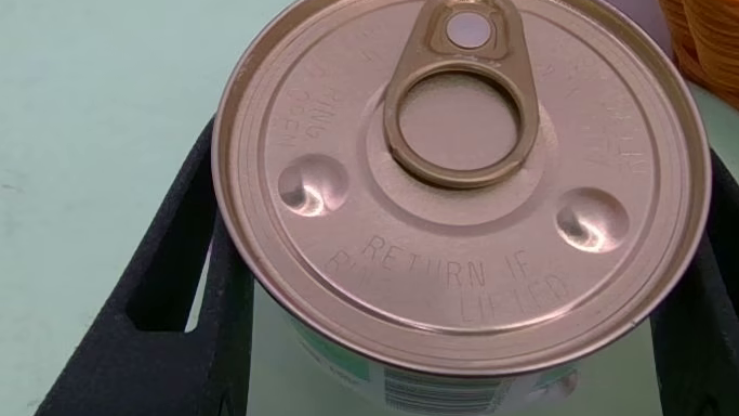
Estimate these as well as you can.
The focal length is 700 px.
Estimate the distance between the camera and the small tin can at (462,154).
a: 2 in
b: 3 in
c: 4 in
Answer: c
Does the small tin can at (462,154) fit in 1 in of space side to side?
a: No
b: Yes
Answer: a
